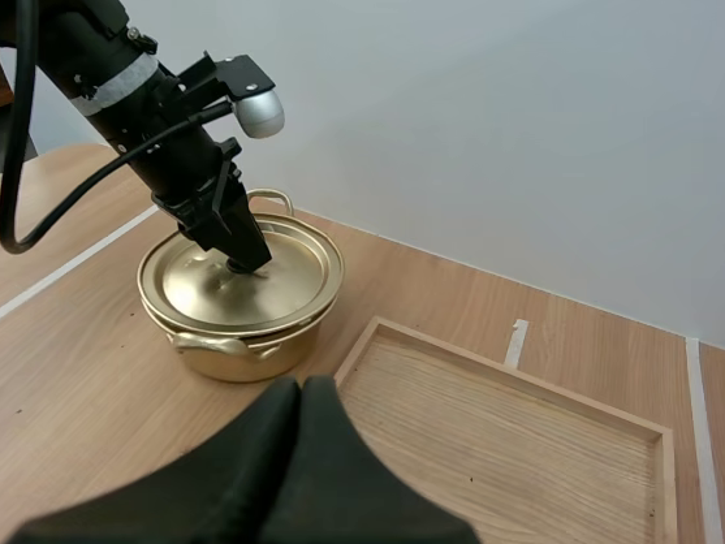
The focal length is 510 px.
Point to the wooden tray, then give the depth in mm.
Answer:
(527, 447), 394 mm

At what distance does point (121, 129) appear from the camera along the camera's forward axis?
12.08 inches

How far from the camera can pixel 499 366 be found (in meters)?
0.435

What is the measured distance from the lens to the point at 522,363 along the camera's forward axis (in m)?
0.471

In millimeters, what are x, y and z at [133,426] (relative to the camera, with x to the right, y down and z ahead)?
(-177, 119, 388)

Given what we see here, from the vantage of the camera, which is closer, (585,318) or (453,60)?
(453,60)

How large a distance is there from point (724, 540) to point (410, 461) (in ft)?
0.744

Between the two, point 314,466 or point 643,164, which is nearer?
point 314,466

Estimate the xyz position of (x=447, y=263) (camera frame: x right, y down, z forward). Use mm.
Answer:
(97, -10, 579)

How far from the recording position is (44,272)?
512 millimetres

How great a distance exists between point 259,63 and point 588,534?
52.1cm

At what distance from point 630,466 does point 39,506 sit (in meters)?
0.426

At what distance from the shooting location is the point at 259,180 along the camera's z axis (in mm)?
639

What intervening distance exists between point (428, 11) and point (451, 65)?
50 mm

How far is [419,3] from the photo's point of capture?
0.434 m

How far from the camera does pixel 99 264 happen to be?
52.8 centimetres

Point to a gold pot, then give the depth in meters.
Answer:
[234,349], 0.354 meters

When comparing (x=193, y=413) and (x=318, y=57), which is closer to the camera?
(x=193, y=413)

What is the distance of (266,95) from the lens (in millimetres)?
310
